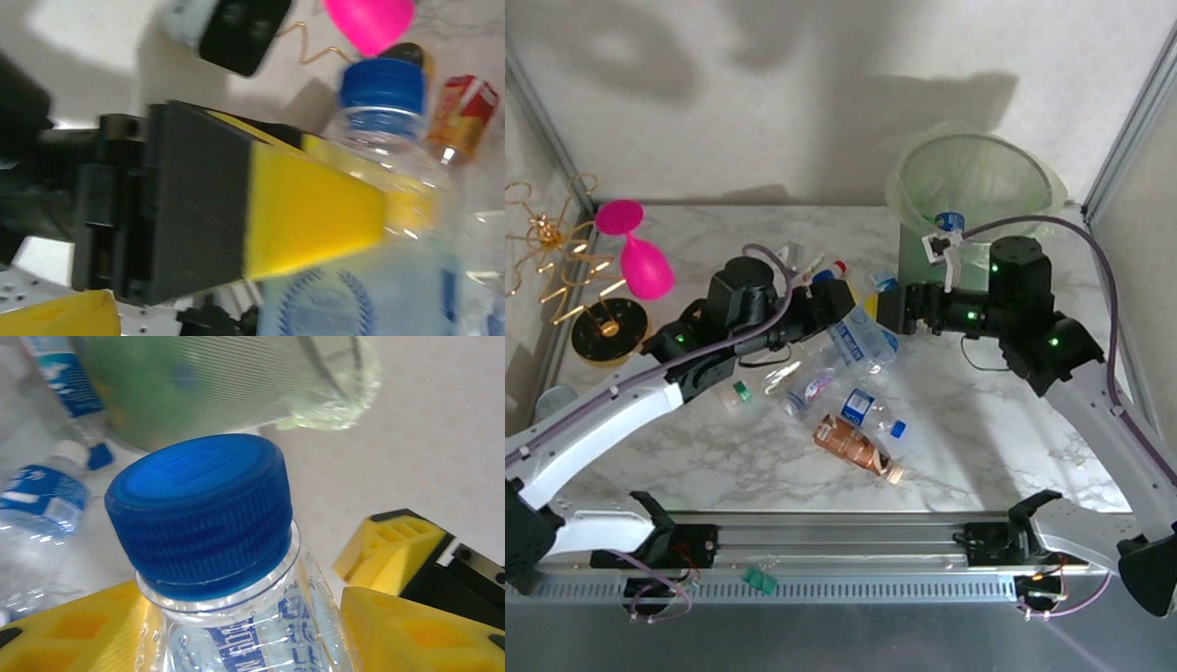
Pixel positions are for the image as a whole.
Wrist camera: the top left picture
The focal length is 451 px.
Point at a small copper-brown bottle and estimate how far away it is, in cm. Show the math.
Location: (459, 110)
Edges: (436, 107), (483, 131)
Size in pixels = sqrt((483 - 436)^2 + (131 - 107)^2) = 53 px
Actual size: about 5.7 cm
Depth = focal length * actual size / size in pixels = 451 * 5.7 / 53 = 48.5 cm
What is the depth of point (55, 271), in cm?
66.0
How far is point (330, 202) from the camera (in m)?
0.117
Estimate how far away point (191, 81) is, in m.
0.186
